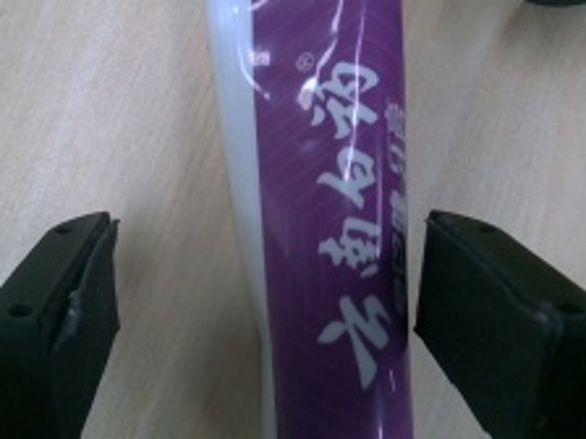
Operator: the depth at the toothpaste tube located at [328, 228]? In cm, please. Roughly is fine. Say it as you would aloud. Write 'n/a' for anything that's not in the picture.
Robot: ten centimetres
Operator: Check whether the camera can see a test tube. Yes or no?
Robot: no
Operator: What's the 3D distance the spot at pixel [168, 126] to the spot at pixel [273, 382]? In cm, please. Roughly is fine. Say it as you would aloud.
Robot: six centimetres
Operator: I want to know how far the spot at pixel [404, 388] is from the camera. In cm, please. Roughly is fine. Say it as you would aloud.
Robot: nine centimetres
